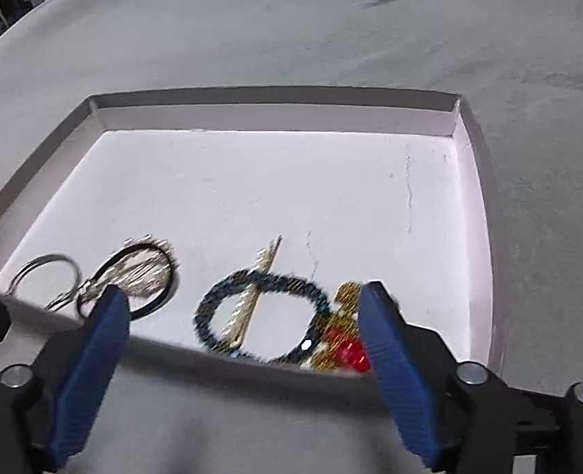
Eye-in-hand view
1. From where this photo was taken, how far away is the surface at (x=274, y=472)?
15.6 centimeters
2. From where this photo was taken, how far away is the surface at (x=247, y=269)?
22.2 centimeters
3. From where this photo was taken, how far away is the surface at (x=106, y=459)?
16.0 centimeters
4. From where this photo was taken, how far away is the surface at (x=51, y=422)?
6.1 centimeters
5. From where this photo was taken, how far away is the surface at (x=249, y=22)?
47.2 centimeters
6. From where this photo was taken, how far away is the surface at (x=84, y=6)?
60.5 centimeters
